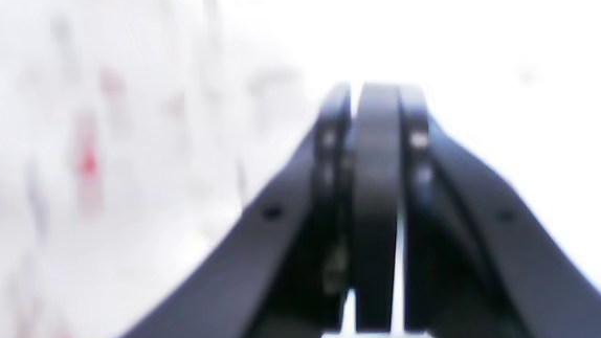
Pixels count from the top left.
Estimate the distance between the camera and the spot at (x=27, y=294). About 19.3 cm.
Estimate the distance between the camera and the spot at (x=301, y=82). About 19.0 cm.
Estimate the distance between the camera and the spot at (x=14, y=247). About 19.2 cm.
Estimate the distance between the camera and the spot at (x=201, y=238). About 19.4 cm.
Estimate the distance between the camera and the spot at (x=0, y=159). About 18.9 cm.
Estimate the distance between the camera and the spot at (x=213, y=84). About 18.9 cm.
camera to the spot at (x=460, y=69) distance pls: About 19.3 cm.
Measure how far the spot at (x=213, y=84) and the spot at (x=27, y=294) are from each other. About 8.7 cm.
